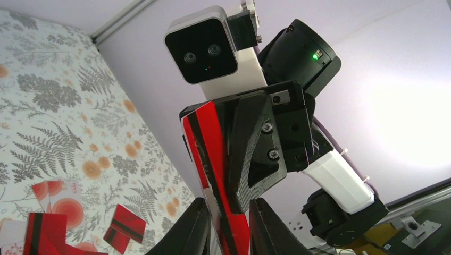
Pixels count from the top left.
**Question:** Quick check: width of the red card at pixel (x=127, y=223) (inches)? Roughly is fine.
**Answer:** It measures about 2 inches.

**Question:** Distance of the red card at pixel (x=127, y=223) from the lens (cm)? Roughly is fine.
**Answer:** Approximately 48 centimetres.

